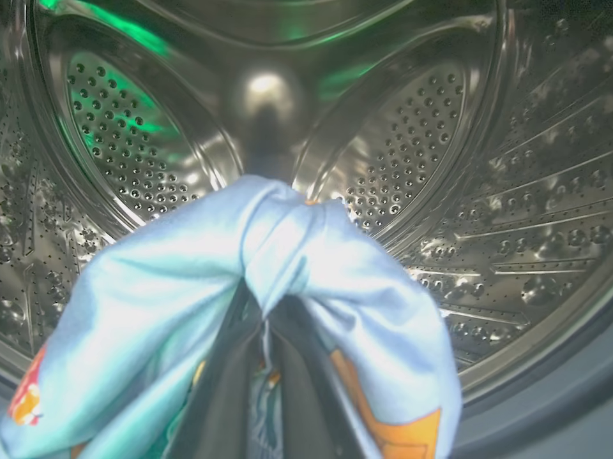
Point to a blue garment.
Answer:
(165, 300)

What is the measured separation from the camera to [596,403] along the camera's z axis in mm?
109

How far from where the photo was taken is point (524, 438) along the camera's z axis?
11.9cm

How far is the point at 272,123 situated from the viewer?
0.319 meters

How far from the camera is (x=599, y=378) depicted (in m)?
0.112

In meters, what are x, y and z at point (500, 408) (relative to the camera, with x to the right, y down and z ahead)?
(0.081, 0.076, 0.133)

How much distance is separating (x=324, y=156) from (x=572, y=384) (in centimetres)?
28.6

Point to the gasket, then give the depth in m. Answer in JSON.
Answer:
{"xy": [587, 408], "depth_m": 0.111}

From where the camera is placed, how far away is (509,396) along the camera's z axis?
0.133 meters

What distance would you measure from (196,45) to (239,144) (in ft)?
0.314

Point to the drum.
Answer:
(134,141)

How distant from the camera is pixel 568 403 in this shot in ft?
0.381

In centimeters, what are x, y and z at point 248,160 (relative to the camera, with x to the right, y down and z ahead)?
(-6.4, -7.3, 33.2)

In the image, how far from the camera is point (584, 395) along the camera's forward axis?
0.372 ft

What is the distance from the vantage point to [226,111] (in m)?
0.308

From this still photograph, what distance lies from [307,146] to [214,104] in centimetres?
10.6
